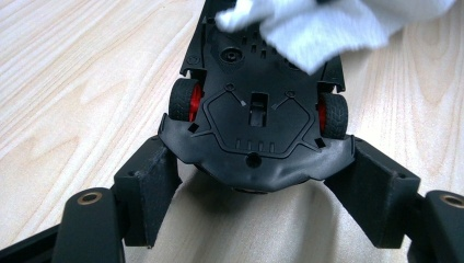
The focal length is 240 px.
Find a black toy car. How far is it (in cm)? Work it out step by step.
Position in the image: (253, 125)
Edge pixels: (181, 70), (352, 156)
Size in pixels = √((352 − 181)² + (156 − 70)²) = 191 px
True size ≈ 6.6 cm
Distance = focal length × true size / size in pixels = 240 × 6.6 / 191 = 8.3 cm
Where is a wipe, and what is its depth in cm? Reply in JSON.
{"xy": [311, 30], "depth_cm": 10.5}
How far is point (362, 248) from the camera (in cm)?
9.6
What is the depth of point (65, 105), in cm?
13.4
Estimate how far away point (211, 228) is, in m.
0.101
